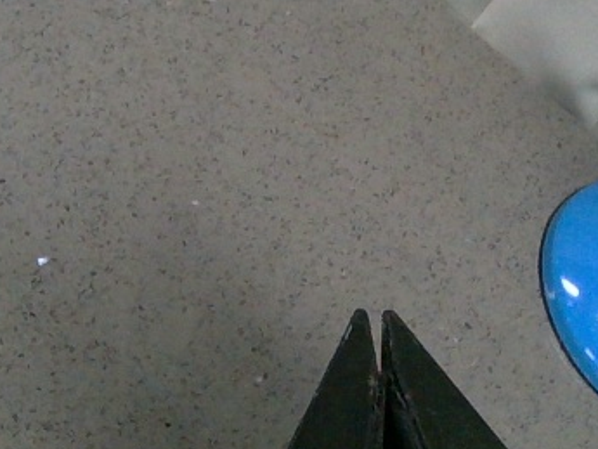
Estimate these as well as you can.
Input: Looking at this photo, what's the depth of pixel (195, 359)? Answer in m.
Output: The depth is 0.288 m.
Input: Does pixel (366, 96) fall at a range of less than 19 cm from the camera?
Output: No
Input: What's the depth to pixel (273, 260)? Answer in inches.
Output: Close to 12.5 in.
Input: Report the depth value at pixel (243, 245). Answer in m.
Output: Approximately 0.317 m.
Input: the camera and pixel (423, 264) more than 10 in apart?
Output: Yes
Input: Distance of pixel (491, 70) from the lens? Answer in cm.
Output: Close to 41.4 cm.
